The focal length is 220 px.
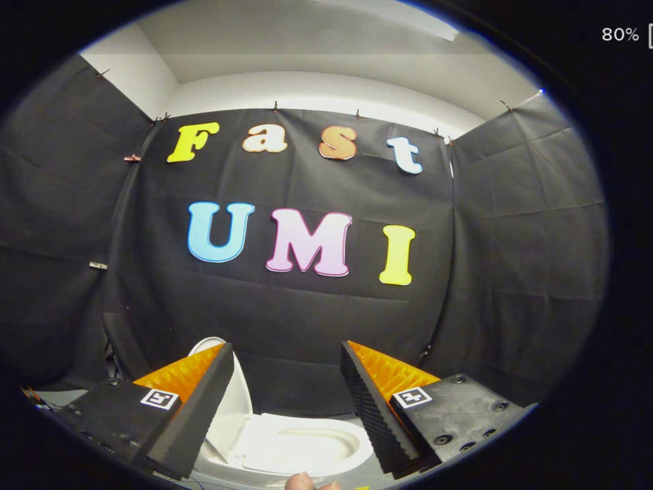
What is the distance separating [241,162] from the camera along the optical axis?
3.096 ft

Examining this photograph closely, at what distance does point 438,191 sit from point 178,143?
148.6 cm

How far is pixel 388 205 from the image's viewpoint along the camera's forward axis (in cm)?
101.1

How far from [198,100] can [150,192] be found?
2.941 feet

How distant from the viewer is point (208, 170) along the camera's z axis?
915mm

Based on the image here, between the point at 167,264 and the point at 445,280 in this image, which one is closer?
the point at 167,264

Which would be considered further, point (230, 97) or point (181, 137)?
point (230, 97)

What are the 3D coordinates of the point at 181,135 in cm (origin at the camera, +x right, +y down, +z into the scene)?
(-80.4, -74.9, 91.2)

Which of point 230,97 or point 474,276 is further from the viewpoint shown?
point 230,97

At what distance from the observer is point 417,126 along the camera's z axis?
116.0 centimetres

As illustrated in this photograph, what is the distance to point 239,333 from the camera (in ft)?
2.87

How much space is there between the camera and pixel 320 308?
0.93 meters

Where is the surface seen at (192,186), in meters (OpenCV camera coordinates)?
(-0.644, -0.341, 0.897)

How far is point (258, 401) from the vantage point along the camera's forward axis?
844mm

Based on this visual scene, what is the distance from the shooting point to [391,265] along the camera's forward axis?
985 millimetres

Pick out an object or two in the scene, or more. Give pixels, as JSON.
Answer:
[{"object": "toilet", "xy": [298, 446]}]

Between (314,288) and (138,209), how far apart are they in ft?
3.44

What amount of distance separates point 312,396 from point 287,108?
185.0 cm
